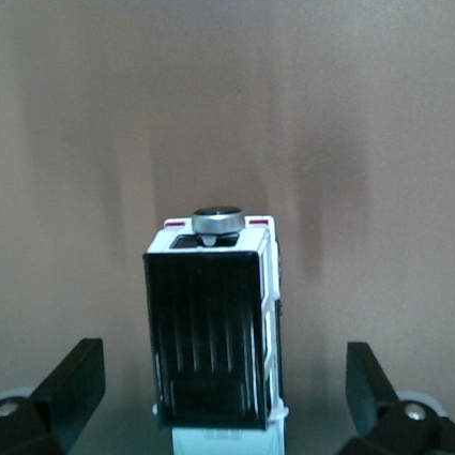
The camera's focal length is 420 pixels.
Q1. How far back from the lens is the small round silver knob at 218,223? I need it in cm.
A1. 14.3 centimetres

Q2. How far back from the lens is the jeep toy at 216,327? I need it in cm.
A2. 13.5 centimetres

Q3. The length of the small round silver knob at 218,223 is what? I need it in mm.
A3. 18 millimetres

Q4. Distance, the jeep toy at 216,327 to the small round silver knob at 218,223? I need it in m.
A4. 0.034 metres

